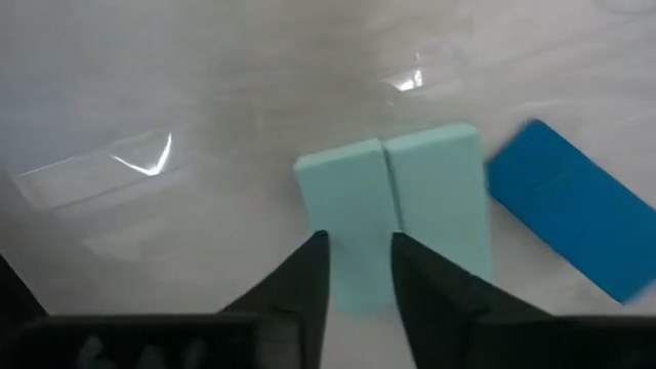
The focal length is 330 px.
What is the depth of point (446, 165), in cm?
11.1
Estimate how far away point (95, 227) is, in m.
0.130
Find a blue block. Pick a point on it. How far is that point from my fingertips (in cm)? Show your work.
Where the fingertips would meet: pixel (361, 245), depth ≈ 11.0 cm
Blue block: pixel (564, 221), depth ≈ 13.0 cm
Forward = object depth - fingertip depth = 13.0 - 11.0 = 2.0 cm
Right of the fingertips ≈ 8.2 cm
Down from the fingertips ≈ -0.5 cm
Total distance = √(forward² + right² + down²) = √(2.0² + 8.2² + (-0.5)²) = 8.5 cm
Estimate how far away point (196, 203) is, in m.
0.133
